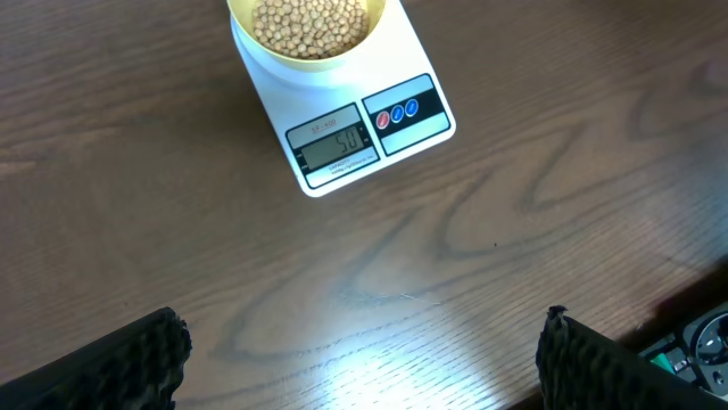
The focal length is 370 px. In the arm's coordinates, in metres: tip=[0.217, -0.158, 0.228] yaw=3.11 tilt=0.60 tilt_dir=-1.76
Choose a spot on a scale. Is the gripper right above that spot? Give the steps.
Scale: pixel (360, 114)
Where the gripper would land: (336, 279)
Offset right in the picture ~ 0.016 m
Offset up in the picture ~ 0.144 m
Picture right, in the arm's axes = (cos(yaw), sin(yaw)) = (cos(3.11), sin(3.11)) = (-1.000, 0.032)
Picture up, in the arm's axes = (-sin(yaw), cos(yaw)) = (-0.032, -1.000)
Move = offset right * picture right + offset up * picture up = 0.016 * (-1.000, 0.032) + 0.144 * (-0.032, -1.000) = (-0.021, -0.143) m
Target = tip + move = (0.217, -0.158) + (-0.021, -0.143) = (0.196, -0.301) m
Distance to move = sqrt((-0.021)**2 + (-0.143)**2) = 0.145 m
Lined up (within 0.02 m)? 0.145 >= 0.02, so no
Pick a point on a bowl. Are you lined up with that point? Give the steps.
Bowl: pixel (316, 66)
Where the gripper would land: (336, 279)
Offset right in the picture ~ -0.021 m
Offset up in the picture ~ 0.161 m
Picture right, in the arm's axes = (cos(yaw), sin(yaw)) = (cos(3.11), sin(3.11)) = (-1.000, 0.032)
Picture up, in the arm's axes = (-sin(yaw), cos(yaw)) = (-0.032, -1.000)
Move = offset right * picture right + offset up * picture up = -0.021 * (-1.000, 0.032) + 0.161 * (-0.032, -1.000) = (0.016, -0.162) m
Target = tip + move = (0.217, -0.158) + (0.016, -0.162) = (0.233, -0.320) m
Distance to move = sqrt(0.016**2 + (-0.162)**2) = 0.163 m
Lined up (within 0.02 m)? 0.163 >= 0.02, so no
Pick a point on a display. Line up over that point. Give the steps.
Display: pixel (342, 142)
Where the gripper would land: (336, 279)
Offset right in the picture ~ 0.002 m
Offset up in the picture ~ 0.117 m
Picture right, in the arm's axes = (cos(yaw), sin(yaw)) = (cos(3.11), sin(3.11)) = (-1.000, 0.032)
Picture up, in the arm's axes = (-sin(yaw), cos(yaw)) = (-0.032, -1.000)
Move = offset right * picture right + offset up * picture up = 0.002 * (-1.000, 0.032) + 0.117 * (-0.032, -1.000) = (-0.006, -0.117) m
Target = tip + move = (0.217, -0.158) + (-0.006, -0.117) = (0.211, -0.275) m
Distance to move = sqrt((-0.006)**2 + (-0.117)**2) = 0.117 m
Lined up already (within 0.02 m)? 0.117 >= 0.02, so no
